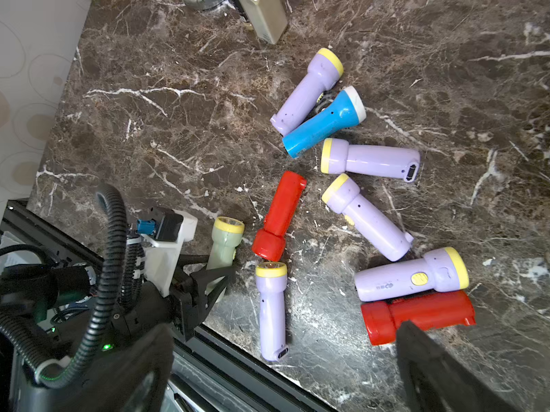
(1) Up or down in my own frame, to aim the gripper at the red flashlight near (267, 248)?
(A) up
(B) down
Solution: B
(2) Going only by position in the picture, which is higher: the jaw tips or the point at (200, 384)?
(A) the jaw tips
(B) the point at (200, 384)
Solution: A
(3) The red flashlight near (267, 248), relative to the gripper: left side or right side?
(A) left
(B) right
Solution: A
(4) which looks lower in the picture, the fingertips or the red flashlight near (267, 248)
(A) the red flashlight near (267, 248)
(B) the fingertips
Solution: B
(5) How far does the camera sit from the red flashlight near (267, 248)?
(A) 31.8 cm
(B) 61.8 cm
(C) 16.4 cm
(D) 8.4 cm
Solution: A
